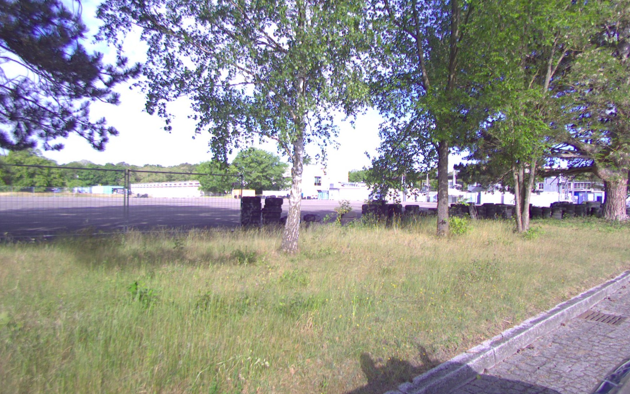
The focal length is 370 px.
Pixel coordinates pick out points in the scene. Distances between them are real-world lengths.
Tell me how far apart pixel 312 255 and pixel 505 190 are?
1450 cm

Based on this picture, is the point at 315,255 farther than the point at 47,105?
No

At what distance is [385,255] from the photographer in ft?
23.5

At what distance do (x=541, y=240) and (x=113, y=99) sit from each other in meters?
11.1

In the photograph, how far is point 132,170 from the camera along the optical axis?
1102 cm

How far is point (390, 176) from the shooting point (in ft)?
44.2

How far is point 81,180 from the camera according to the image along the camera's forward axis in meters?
10.2

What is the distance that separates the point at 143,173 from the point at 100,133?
2.89m

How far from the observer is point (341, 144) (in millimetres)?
10045

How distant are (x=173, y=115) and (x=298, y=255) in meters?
4.21

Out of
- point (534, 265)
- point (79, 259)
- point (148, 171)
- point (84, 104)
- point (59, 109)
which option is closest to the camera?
point (79, 259)

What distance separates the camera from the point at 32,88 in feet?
22.9

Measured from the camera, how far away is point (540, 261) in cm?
701

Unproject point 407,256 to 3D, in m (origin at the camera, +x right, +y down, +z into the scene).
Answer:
(1.80, 1.13, 7.07)

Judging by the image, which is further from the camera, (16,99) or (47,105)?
(47,105)

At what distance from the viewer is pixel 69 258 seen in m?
5.61

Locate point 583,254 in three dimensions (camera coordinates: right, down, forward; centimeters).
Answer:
(600, 124, 806)

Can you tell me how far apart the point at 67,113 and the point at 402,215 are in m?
10.8

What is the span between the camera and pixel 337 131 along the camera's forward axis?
9882 millimetres

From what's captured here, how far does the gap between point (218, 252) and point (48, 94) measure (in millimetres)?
4591

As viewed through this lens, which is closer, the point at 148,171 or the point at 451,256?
the point at 451,256

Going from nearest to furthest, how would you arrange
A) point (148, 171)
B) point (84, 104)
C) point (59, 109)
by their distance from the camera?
point (59, 109) < point (84, 104) < point (148, 171)

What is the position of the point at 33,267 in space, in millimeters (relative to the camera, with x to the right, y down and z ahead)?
(-3595, 862, 4711)
